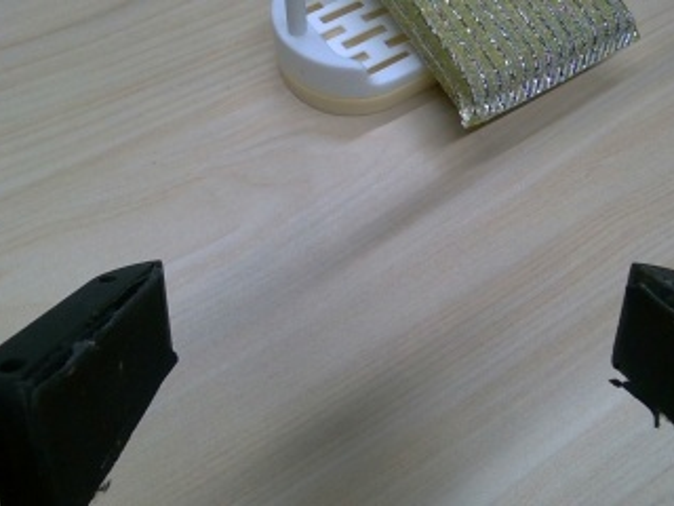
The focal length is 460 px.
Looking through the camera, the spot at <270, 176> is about 185 millimetres away.
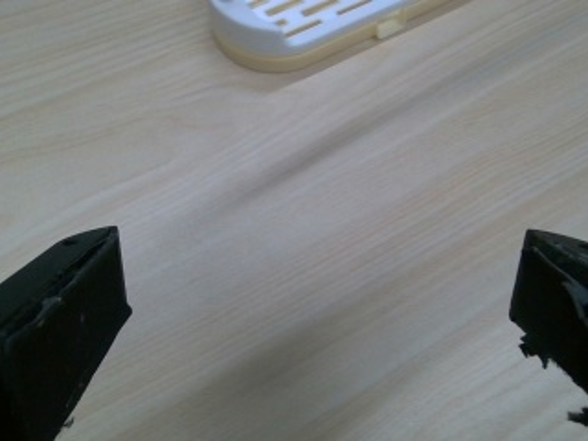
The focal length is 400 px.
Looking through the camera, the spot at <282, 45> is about 191 millimetres away.
